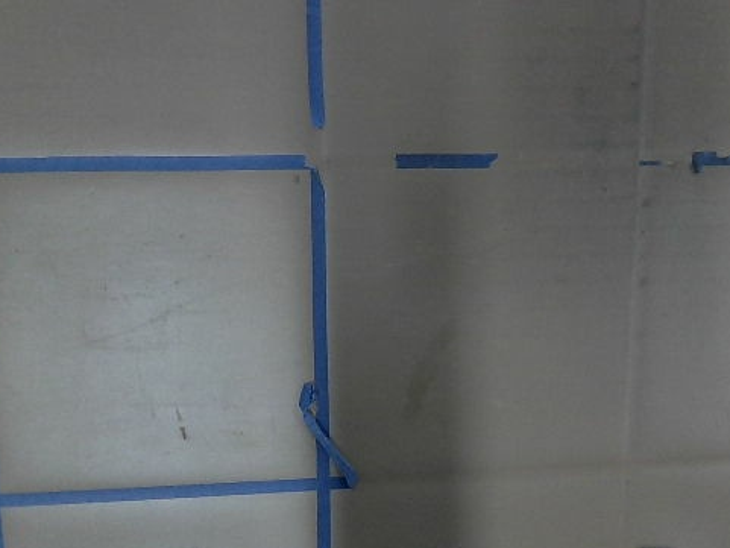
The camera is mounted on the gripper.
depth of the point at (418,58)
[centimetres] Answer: ~50.1 centimetres
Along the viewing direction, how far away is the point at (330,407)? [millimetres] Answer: ~521 millimetres
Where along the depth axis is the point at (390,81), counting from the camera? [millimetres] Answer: ~501 millimetres
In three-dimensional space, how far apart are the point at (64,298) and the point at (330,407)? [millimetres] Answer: ~205 millimetres
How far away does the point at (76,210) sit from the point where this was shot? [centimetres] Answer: ~49.0 centimetres
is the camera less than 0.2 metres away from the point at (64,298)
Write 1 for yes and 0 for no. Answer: 0
